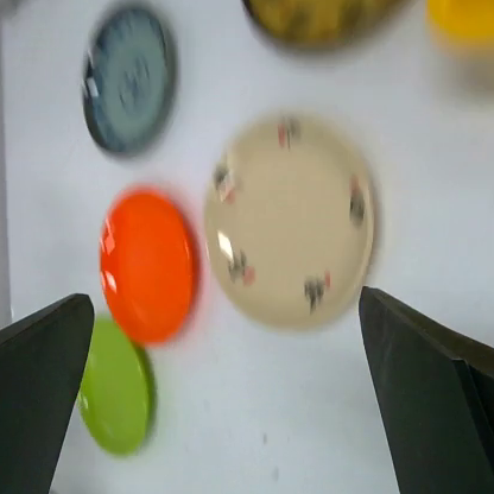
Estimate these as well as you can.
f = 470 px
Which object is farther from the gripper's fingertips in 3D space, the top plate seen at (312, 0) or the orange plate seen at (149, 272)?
The orange plate
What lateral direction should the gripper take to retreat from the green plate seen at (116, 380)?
Right
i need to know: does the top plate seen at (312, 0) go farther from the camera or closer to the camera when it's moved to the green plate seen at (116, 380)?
Farther
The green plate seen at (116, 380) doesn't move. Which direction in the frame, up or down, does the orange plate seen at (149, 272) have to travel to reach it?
Down
